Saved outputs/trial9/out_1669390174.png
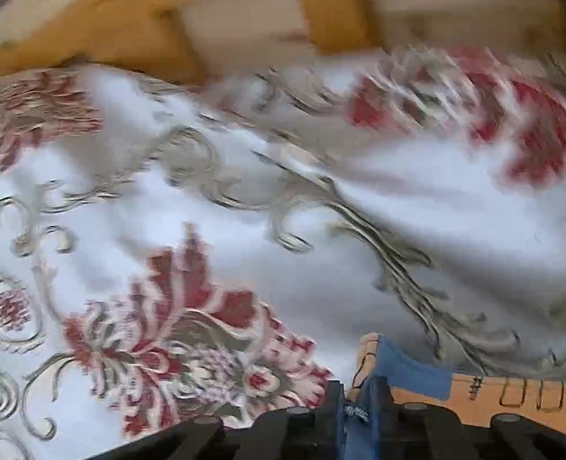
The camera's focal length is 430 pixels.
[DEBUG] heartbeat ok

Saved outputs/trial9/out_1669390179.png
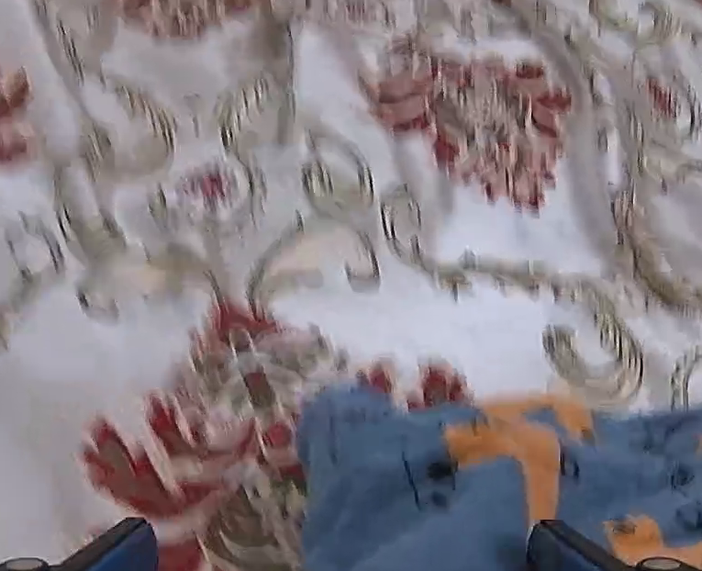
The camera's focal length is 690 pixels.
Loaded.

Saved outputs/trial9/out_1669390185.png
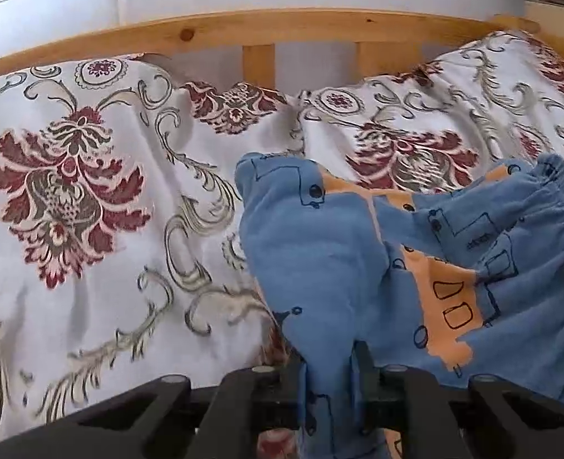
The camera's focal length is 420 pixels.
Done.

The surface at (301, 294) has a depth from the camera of 5.7 inches.
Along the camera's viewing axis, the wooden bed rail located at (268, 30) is 22.3 inches out.
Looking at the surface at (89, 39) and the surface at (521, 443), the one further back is the surface at (89, 39).
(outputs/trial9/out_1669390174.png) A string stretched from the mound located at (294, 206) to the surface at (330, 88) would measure 3.5 inches.
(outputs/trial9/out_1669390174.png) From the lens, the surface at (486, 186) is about 5.9 inches away.
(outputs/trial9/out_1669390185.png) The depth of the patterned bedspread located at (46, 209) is 11.5 inches.
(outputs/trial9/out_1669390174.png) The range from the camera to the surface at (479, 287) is 6.0 inches.
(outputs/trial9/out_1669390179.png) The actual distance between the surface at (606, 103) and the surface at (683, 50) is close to 4.7 inches.
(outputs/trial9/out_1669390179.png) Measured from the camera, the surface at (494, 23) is 21.5 inches away.
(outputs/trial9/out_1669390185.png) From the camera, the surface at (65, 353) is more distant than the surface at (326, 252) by 3.1 inches.
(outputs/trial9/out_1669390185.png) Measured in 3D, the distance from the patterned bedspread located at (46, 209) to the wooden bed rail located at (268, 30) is 16.7 inches.
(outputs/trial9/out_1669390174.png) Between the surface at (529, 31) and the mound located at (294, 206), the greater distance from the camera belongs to the surface at (529, 31).
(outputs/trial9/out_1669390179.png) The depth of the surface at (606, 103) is 17.6 inches.
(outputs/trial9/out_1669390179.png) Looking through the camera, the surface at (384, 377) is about 10.5 inches away.
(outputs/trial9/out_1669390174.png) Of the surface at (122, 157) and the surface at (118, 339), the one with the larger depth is the surface at (122, 157).
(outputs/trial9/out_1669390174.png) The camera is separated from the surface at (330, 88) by 9.7 inches.
